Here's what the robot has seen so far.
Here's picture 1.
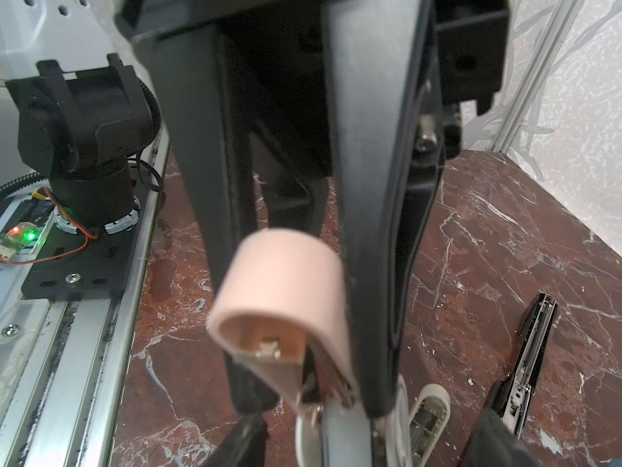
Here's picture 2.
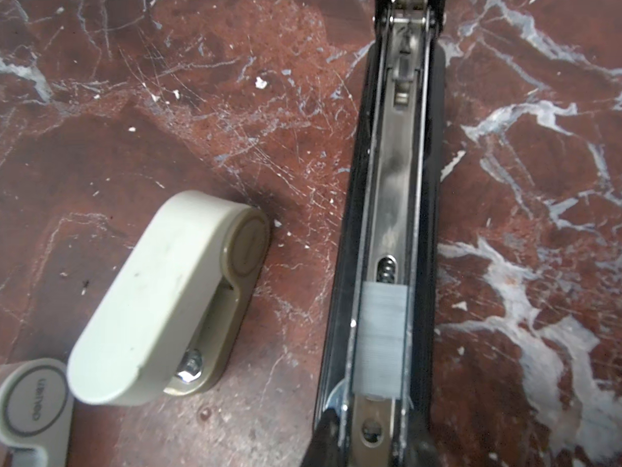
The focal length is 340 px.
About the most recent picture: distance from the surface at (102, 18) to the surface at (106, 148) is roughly 7.8 cm
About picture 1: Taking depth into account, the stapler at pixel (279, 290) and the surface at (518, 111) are 89.7 cm apart.
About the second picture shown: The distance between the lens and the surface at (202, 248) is 11.2 cm.
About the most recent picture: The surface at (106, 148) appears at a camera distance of 17.9 cm.
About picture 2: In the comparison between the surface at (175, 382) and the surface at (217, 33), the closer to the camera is the surface at (175, 382).
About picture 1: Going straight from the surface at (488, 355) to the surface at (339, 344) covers 34.6 cm.
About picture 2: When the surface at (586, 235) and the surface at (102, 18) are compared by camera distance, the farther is the surface at (102, 18).
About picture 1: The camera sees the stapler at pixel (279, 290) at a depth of 5.7 cm.
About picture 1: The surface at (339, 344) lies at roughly 6.2 cm from the camera.
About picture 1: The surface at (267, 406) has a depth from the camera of 8.2 cm.
